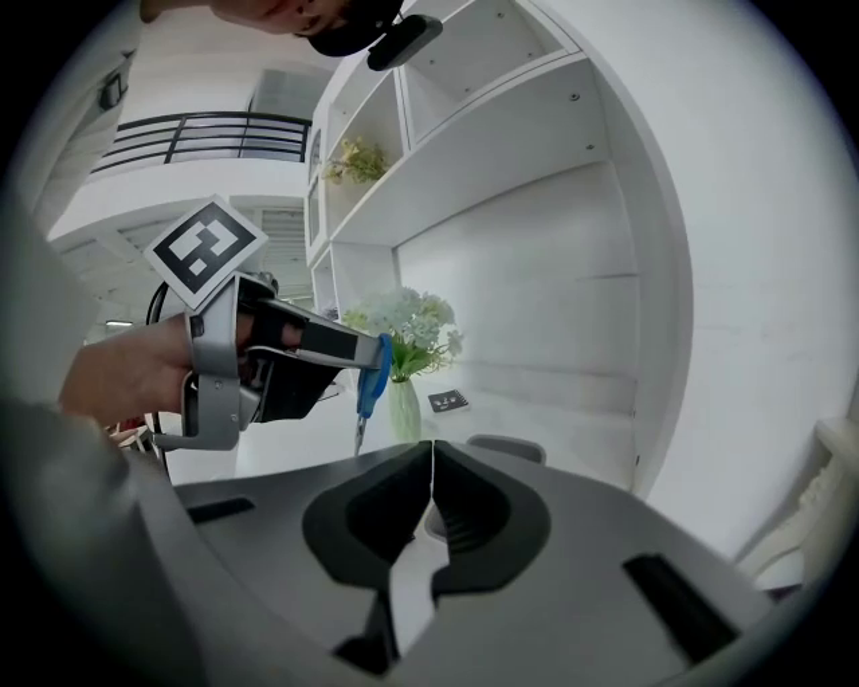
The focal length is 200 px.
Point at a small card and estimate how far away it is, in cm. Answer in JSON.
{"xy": [448, 400], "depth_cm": 48.3}
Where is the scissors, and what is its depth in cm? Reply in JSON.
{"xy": [369, 381], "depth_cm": 16.4}
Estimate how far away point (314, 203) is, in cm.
64.2
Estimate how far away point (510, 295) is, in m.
0.458
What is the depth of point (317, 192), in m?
0.618
